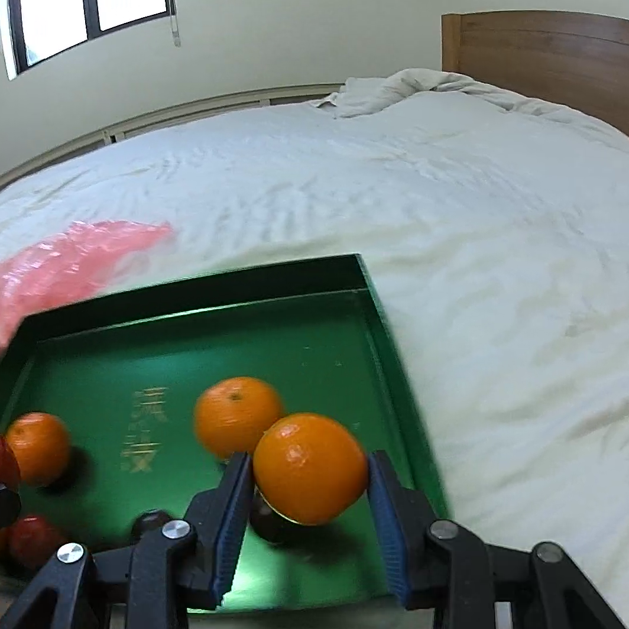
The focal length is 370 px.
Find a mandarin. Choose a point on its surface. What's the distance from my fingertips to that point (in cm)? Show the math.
Where the fingertips would meet: pixel (312, 465), depth ≈ 12.9 cm
Mandarin: pixel (237, 413), depth ≈ 16.7 cm
Forward = object depth - fingertip depth = 16.7 - 12.9 = 3.8 cm
Right of the fingertips ≈ -3.5 cm
Down from the fingertips ≈ -1.4 cm
Distance = √(forward² + right² + down²) = √(3.8² + (-3.5)² + (-1.4)²) = 5.4 cm
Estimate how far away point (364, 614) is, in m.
0.126
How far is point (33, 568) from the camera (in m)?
0.121
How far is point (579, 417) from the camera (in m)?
0.170
